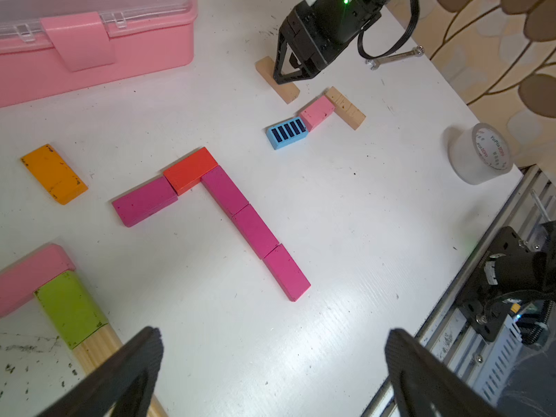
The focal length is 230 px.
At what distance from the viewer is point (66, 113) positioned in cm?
26.9

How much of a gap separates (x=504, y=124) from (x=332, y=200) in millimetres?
486

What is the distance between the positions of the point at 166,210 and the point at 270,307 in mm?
160

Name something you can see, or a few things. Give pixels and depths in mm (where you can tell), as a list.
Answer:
- magenta block (145,200): 255 mm
- orange flat block (54,173): 236 mm
- whitish tape roll (480,155): 389 mm
- small metal wrench (394,56)
- red block (190,170): 277 mm
- lime green block (69,307): 209 mm

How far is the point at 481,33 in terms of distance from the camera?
0.48 metres

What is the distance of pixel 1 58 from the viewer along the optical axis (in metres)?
0.21

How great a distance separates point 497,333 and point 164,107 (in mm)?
552

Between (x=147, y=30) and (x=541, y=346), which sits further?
(x=541, y=346)

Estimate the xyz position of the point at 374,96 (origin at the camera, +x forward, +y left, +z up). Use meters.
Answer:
(0.426, -0.176, 0.191)

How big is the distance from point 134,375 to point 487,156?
571mm

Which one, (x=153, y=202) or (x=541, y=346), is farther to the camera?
(x=541, y=346)

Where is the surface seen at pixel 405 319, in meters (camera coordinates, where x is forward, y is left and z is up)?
(0.314, -0.170, -0.140)

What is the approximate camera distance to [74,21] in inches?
8.46

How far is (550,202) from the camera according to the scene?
48.0cm

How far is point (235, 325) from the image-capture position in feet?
0.84

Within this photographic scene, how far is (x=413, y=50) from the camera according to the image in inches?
19.47

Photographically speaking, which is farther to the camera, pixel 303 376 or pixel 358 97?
pixel 358 97

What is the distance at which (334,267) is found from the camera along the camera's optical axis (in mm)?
308
